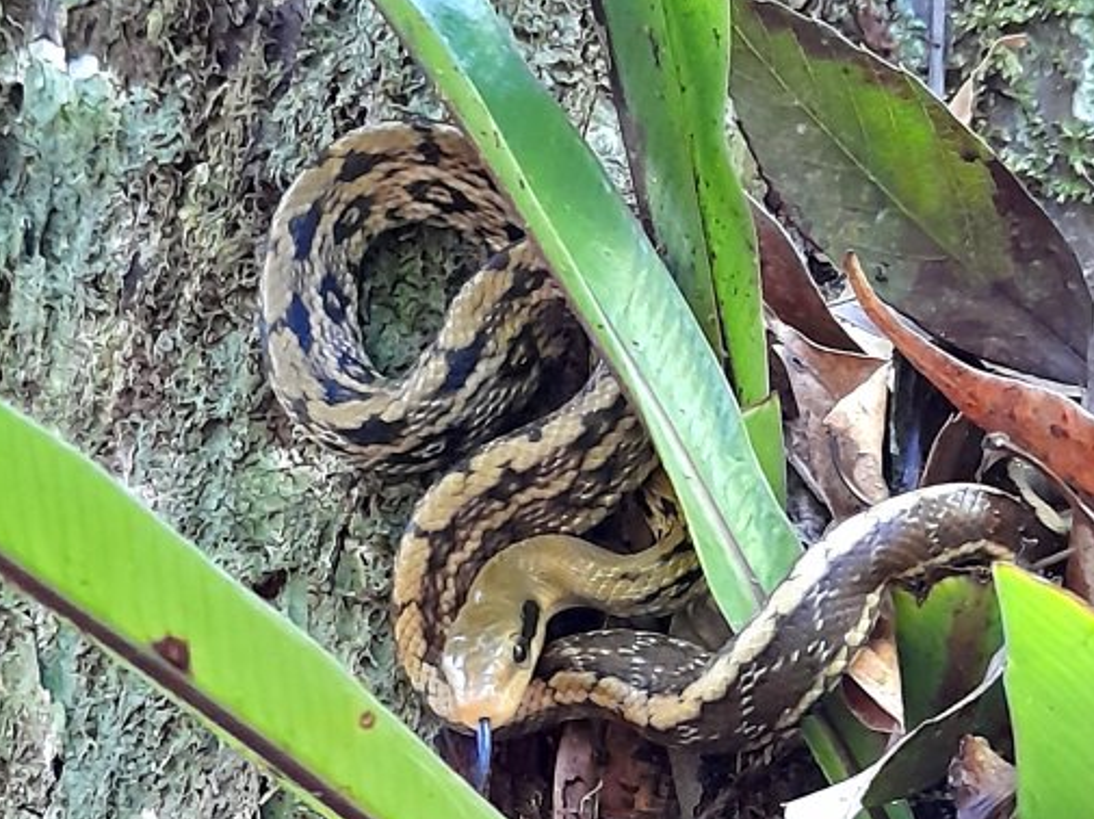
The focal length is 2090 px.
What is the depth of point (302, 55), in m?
0.698
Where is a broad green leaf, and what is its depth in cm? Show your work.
Location: (904, 191)
Endpoints: (731, 9), (1086, 365)
Apparent size = √((1086 - 731)² + (365 - 9)²) = 503 px
Actual size ≈ 15.9 cm
Distance = focal length · actual size / apparent size = 2090 · 15.9 / 503 = 66.1 cm
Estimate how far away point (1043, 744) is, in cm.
51.0
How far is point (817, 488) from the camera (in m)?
0.658
